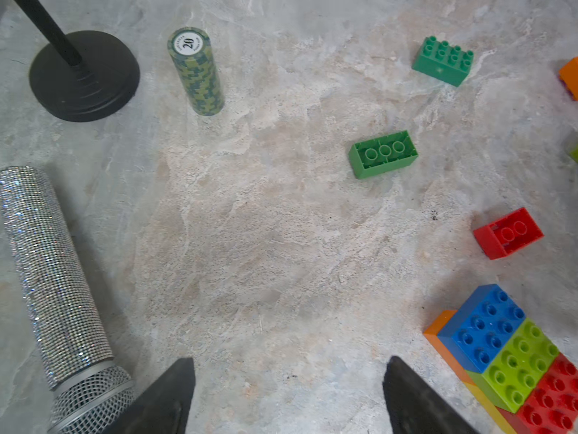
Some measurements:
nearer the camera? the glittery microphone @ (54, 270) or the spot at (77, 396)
The spot at (77, 396).
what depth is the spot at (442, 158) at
About 27.9 cm.
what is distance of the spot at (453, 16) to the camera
About 35.4 cm.
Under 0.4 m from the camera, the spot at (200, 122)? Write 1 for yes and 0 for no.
1
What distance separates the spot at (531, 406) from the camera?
About 17.4 cm.
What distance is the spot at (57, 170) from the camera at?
About 25.6 cm.
